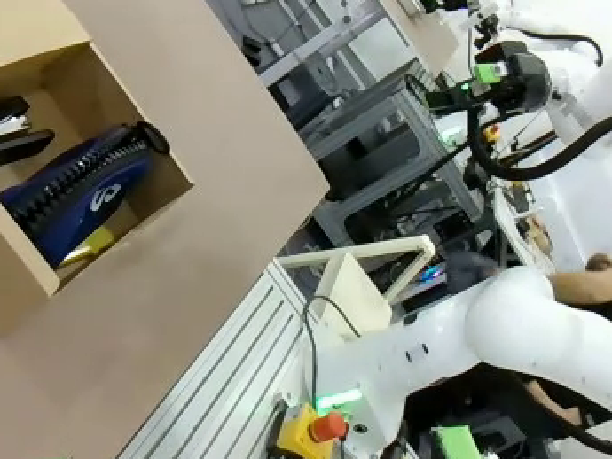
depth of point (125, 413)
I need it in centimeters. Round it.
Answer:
Approx. 53 cm
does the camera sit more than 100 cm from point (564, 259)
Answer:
Yes
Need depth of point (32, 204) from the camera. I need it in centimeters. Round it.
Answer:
Approx. 43 cm
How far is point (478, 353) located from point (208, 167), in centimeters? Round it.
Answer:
Approx. 45 cm
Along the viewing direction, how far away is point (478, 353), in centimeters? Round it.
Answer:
Approx. 88 cm
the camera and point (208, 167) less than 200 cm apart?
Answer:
Yes
